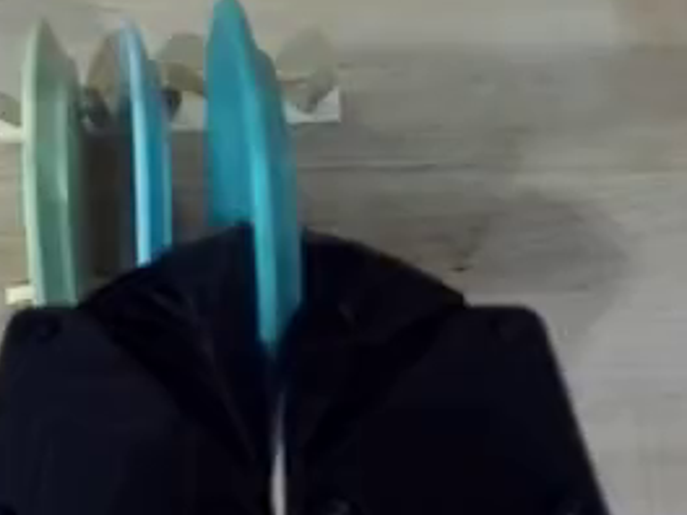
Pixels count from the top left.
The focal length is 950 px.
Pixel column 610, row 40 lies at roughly 15.1 inches from the camera.
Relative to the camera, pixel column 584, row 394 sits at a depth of 15.3 inches.
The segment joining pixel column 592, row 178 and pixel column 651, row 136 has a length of 1.2 inches.
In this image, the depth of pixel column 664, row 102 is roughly 15.3 inches.
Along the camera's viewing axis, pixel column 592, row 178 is 15.1 inches out.
